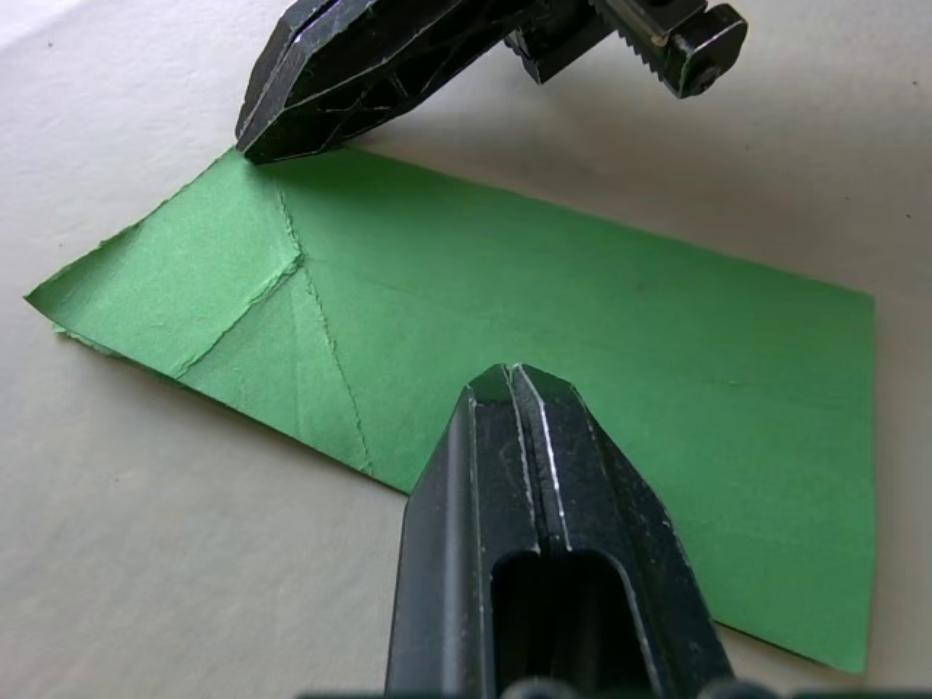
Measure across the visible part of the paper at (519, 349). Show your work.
True size ≈ 14.7 cm
Edge pixels: (162, 206), (871, 490)
Apparent size = √((871 − 162)² + (490 − 206)²) = 764 px
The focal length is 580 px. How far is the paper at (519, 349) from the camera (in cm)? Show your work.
Depth = focal length × true size / apparent size = 580 × 14.7 / 764 = 11.2 cm
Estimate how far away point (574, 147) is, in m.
0.139
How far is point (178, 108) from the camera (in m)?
0.144
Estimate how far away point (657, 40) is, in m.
0.108
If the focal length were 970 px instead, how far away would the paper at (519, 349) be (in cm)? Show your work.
Depth = focal length × true size / apparent size = 970 × 14.7 / 764 = 18.7 cm
